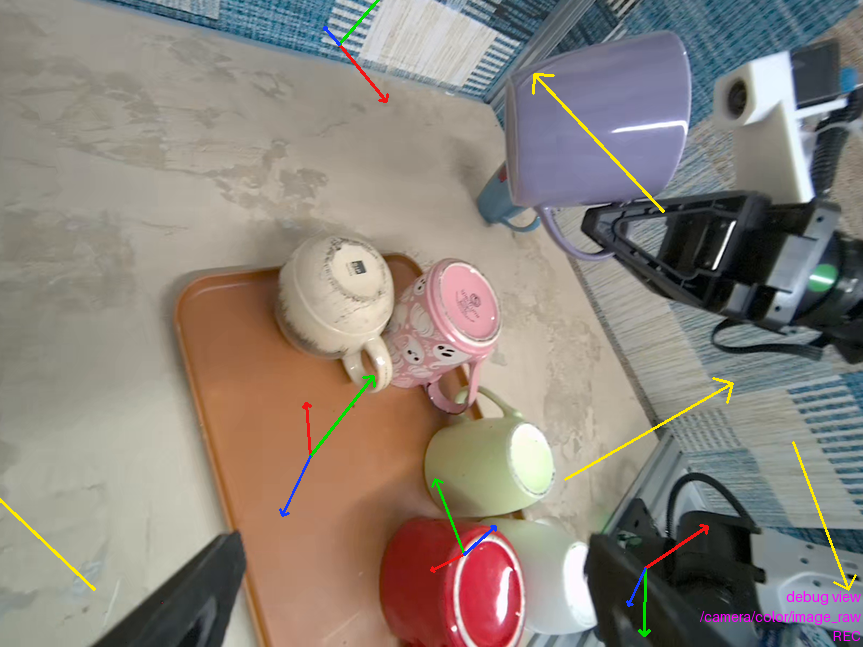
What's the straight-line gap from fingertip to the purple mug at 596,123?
20.7 centimeters

